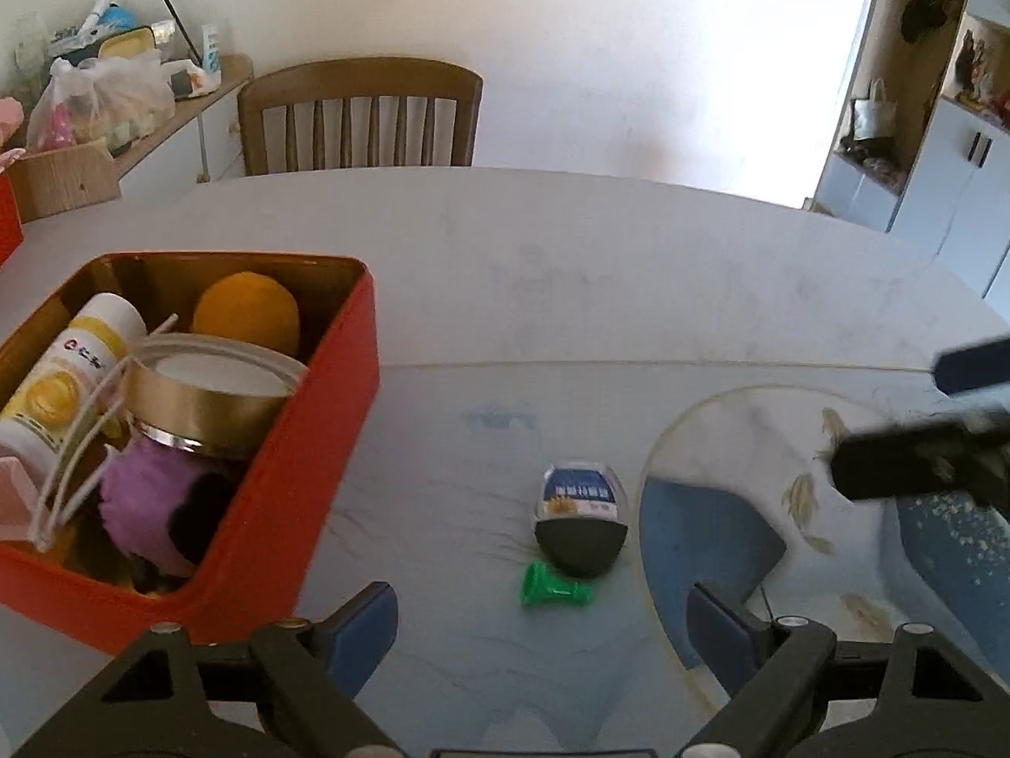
From the small black-capped bottle @ x=582, y=515 to the green plastic cap @ x=554, y=585 it is 3 centimetres.
The small black-capped bottle has a width of 4 centimetres.
By my estimate, the green plastic cap is 21 centimetres from the camera.
The z-distance from the camera to the small black-capped bottle is 22 centimetres.
